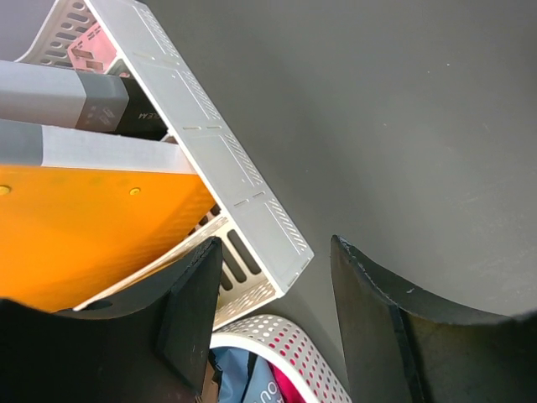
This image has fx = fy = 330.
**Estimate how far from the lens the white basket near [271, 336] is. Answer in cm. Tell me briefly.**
Close to 32.2 centimeters.

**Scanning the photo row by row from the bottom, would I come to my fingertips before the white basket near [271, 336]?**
No.

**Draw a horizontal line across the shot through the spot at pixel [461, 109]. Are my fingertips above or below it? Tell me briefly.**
The fingertips appear below the spot at pixel [461, 109] in the shot.

